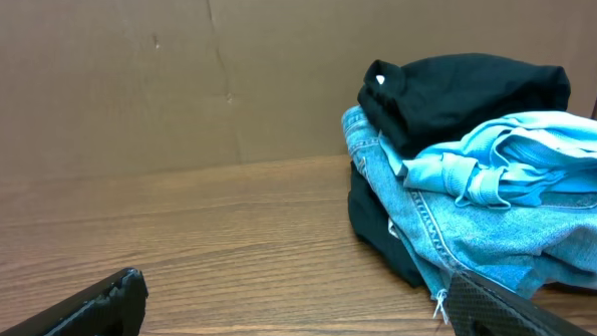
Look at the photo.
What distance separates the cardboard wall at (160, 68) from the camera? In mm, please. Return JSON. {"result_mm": 555}
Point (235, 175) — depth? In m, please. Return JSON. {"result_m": 0.598}
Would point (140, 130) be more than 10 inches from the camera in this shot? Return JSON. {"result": true}
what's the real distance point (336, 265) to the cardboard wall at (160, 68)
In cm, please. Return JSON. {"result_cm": 44.1}
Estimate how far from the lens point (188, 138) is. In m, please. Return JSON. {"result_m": 0.618}
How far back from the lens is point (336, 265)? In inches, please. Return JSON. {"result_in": 14.2}
